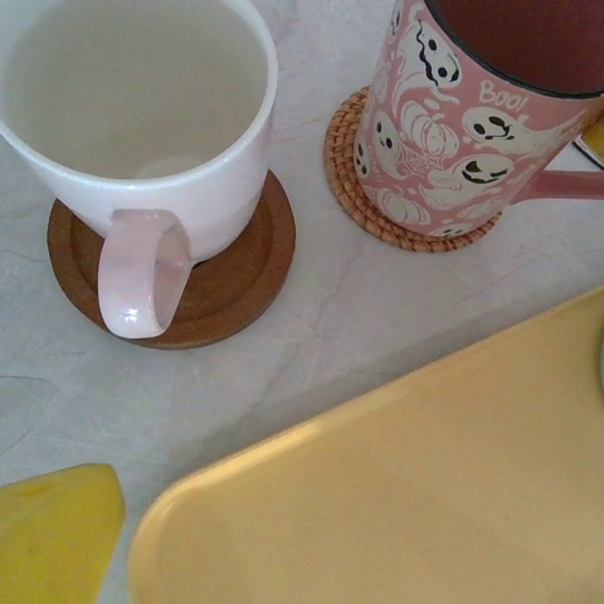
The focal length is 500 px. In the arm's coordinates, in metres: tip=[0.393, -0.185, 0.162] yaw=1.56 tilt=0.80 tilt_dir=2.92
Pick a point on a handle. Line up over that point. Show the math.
Handle: at (573, 186)
Going straight down, the gripper lands at: (300, 478)
Error right in the image ≈ 0.117 m
Error up in the image ≈ 0.128 m
Image right, in the arm's axes = (cos(yaw), sin(yaw)) = (cos(1.56), sin(1.56)) = (0.011, 1.000)
Image up, in the arm's axes = (-sin(yaw), cos(yaw)) = (-1.000, 0.011)
Move = error right * image right + error up * image up = 0.117 * (0.011, 1.000) + 0.128 * (-1.000, 0.011) = (-0.127, 0.118) m
Goal = tip + move = (0.393, -0.185) + (-0.127, 0.118) = (0.266, -0.067) m
Distance to move = sqrt((-0.127)^2 + 0.118^2) = 0.173 m
Lined up before moving (within 0.02 m)? 0.173 >= 0.02, so no
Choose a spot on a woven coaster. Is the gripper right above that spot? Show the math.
Woven coaster: at (346, 183)
Going straight down, the gripper lands at: (300, 478)
Error right in the image ≈ 0.018 m
Error up in the image ≈ 0.147 m
Image right, in the arm's axes = (cos(yaw), sin(yaw)) = (cos(1.56), sin(1.56)) = (0.011, 1.000)
Image up, in the arm's axes = (-sin(yaw), cos(yaw)) = (-1.000, 0.011)
Move = error right * image right + error up * image up = 0.018 * (0.011, 1.000) + 0.147 * (-1.000, 0.011) = (-0.147, 0.020) m
Goal = tip + move = (0.393, -0.185) + (-0.147, 0.020) = (0.246, -0.165) m
Distance to move = sqrt((-0.147)^2 + 0.020^2) = 0.148 m
Lined up (within 0.02 m)? 0.148 >= 0.02, so no
